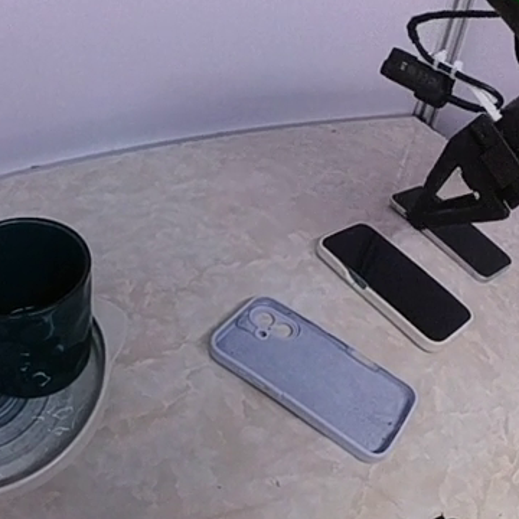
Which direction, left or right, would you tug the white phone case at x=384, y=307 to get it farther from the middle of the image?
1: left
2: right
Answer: 2
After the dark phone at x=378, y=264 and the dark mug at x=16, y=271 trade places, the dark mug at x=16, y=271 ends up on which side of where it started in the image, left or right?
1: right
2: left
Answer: 1
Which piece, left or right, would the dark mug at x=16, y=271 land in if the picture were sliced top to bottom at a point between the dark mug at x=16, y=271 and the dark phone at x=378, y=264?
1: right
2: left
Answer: 2
